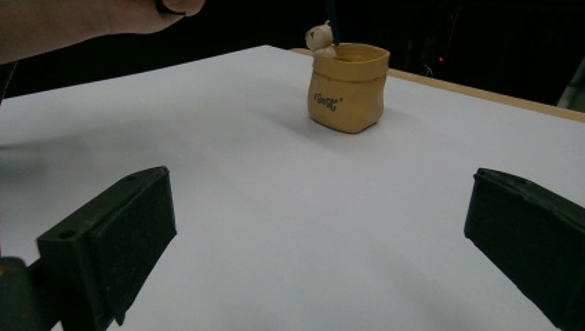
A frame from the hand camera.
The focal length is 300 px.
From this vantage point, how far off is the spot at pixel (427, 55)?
1.876 m

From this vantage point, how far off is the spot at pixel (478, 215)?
0.087 m

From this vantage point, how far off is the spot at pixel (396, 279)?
0.173 m

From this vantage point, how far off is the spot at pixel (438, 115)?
0.352 m

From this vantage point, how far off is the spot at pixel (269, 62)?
0.566 m

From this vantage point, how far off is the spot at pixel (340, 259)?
0.186 m

